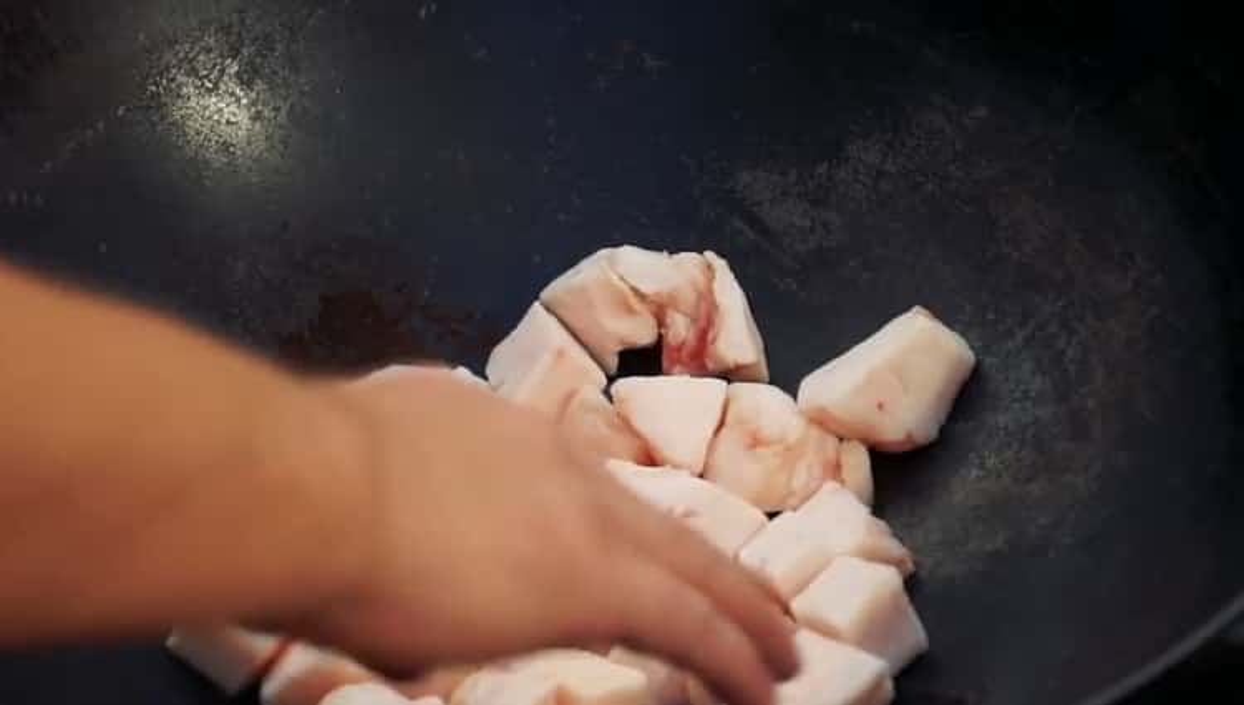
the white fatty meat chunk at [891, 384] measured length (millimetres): 46
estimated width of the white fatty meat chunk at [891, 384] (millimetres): 32
